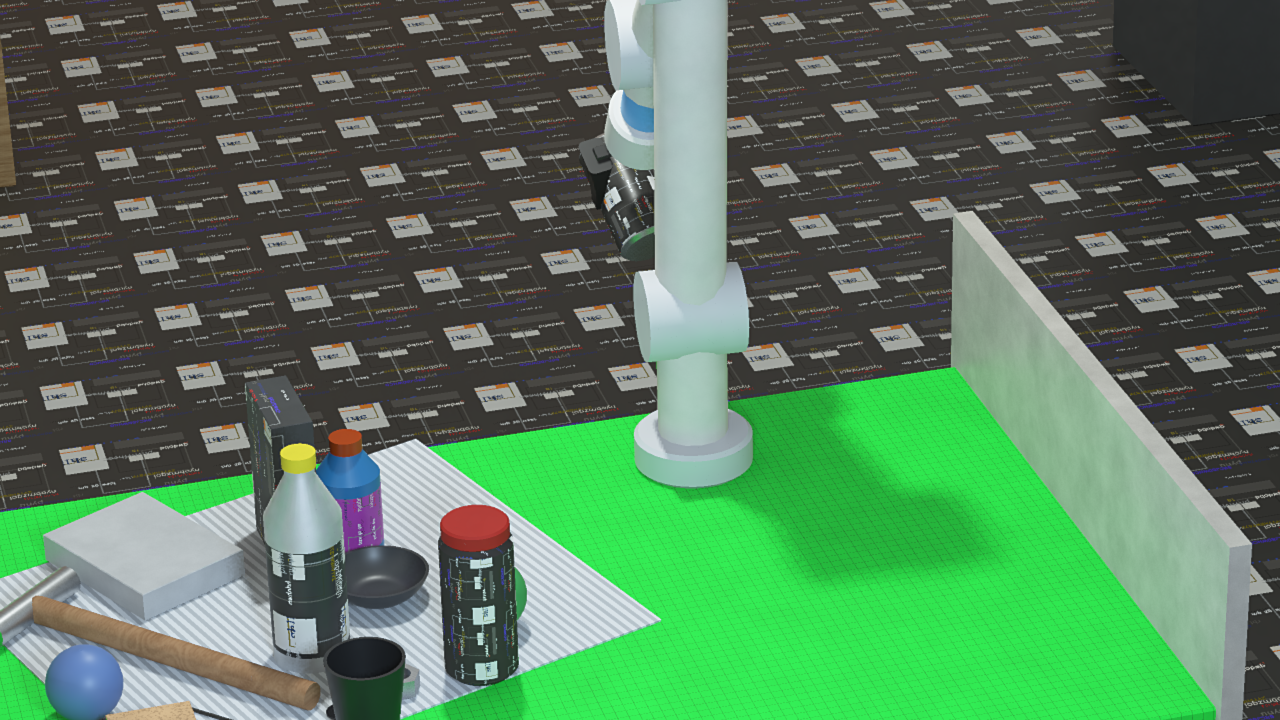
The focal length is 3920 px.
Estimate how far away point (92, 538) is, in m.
3.580
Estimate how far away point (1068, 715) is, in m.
3.332
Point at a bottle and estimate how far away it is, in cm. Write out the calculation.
Location: (305, 565)
Opposite edges: (296, 444), (314, 672)
Apparent span = sqrt((314 - 296)**2 + (672 - 444)**2) = 229 px
Physical span ~ 20.9 cm
Depth = focal length * physical span / apparent span = 3920 * 20.9 / 229 = 357.8 cm
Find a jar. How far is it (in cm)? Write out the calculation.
Location: (478, 595)
Opposite edges: (474, 505), (482, 685)
Apparent span = sqrt((482 - 474)**2 + (685 - 505)**2) = 180 px
Physical span ~ 15.8 cm
Depth = focal length * physical span / apparent span = 3920 * 15.8 / 180 = 344.1 cm
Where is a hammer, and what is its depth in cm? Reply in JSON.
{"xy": [146, 642], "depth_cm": 342.7}
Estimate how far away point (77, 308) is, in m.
5.626
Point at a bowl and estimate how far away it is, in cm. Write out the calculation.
Location: (383, 575)
Opposite edges: (346, 577), (426, 577)
Apparent span = 426 - 346 = 80 px
Physical span ~ 7.4 cm
Depth = focal length * physical span / apparent span = 3920 * 7.4 / 80 = 362.6 cm
